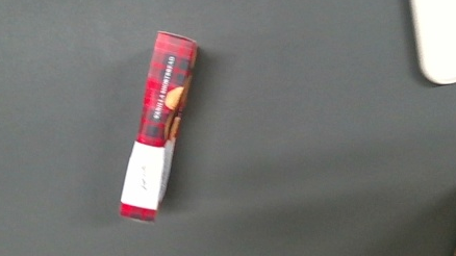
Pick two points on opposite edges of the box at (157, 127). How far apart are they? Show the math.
Real span ≈ 20.7 cm
Opposite edges: (136, 218), (179, 35)
Span in the image = √((179 − 136)² + (218 − 35)²) = 188 px
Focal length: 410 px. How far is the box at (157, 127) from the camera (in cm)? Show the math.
Distance = focal length × real span ÷ span in the image = 410 × 20.7 ÷ 188 = 45.1 cm
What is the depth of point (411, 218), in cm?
57.3
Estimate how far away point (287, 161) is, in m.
0.552
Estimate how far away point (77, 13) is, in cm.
50.7
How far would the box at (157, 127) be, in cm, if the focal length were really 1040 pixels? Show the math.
Distance = focal length × real span ÷ span in the image = 1040 × 20.7 ÷ 188 = 114.5 cm
